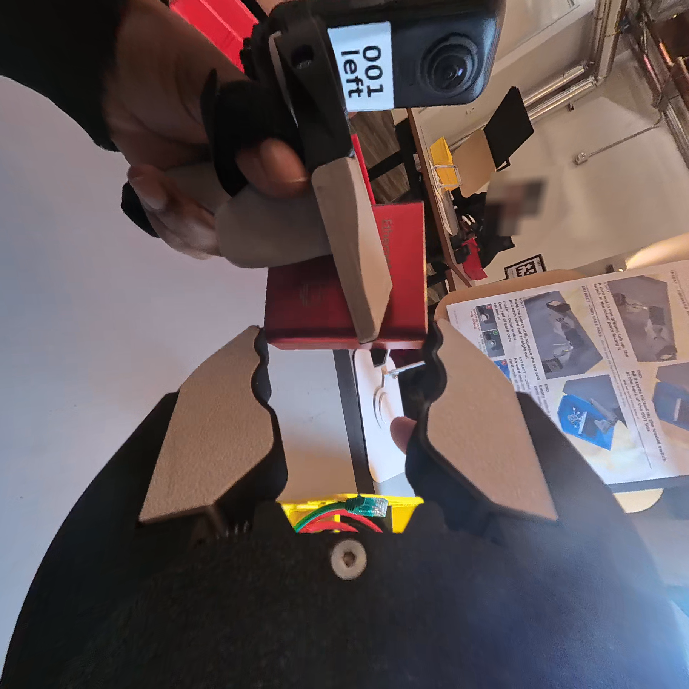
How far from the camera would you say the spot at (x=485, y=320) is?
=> around 46.2 centimeters
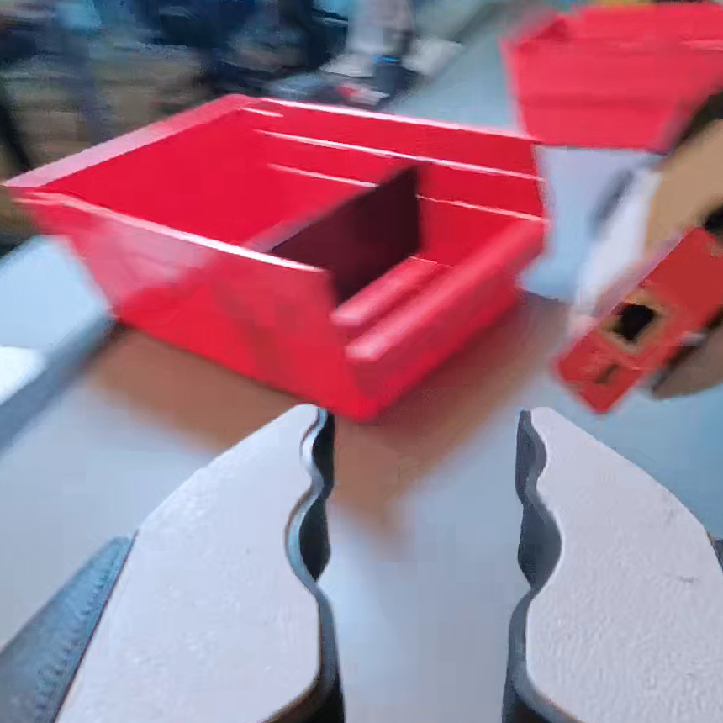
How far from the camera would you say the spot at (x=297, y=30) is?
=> around 447.4 centimeters
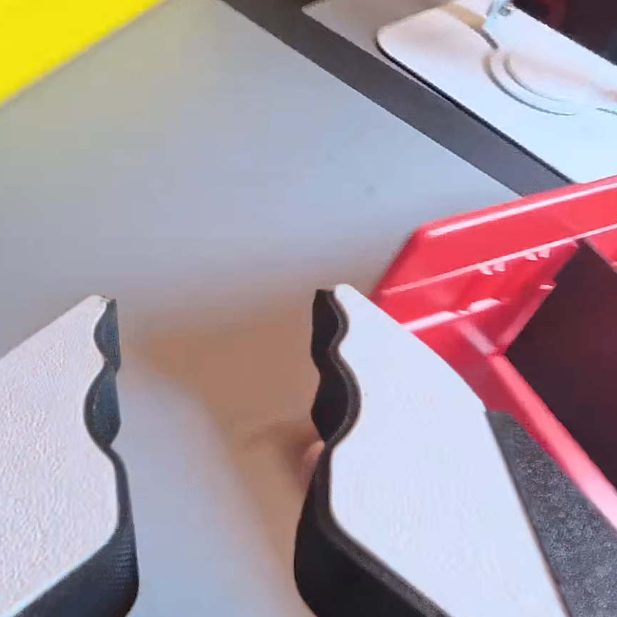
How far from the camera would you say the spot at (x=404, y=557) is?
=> around 7.0 centimeters
